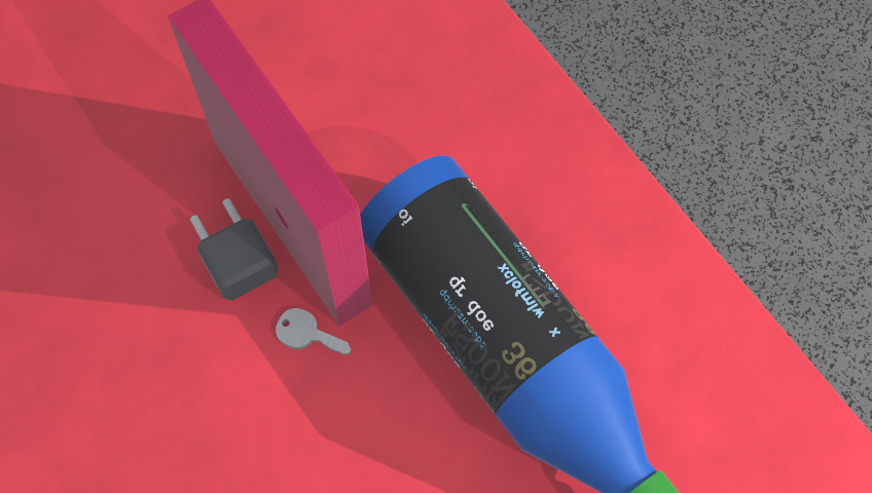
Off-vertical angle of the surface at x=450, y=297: 52 deg
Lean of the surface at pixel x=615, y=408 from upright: 55 deg
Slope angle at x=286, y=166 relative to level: 0 deg
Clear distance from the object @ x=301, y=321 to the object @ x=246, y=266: 19 mm
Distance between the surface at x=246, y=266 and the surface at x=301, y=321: 41 mm
